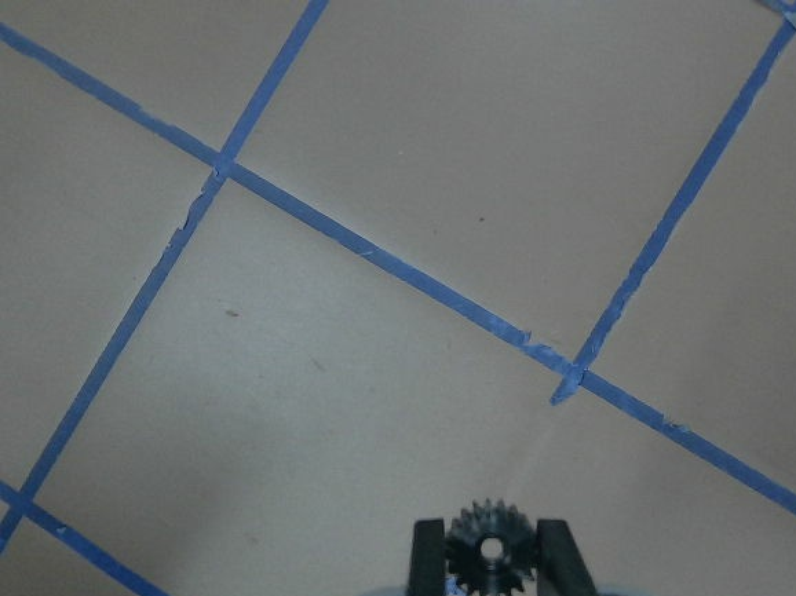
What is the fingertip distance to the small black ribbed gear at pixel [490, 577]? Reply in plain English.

The small black ribbed gear at pixel [490, 577] sits 0.017 m from the gripper's fingertips.

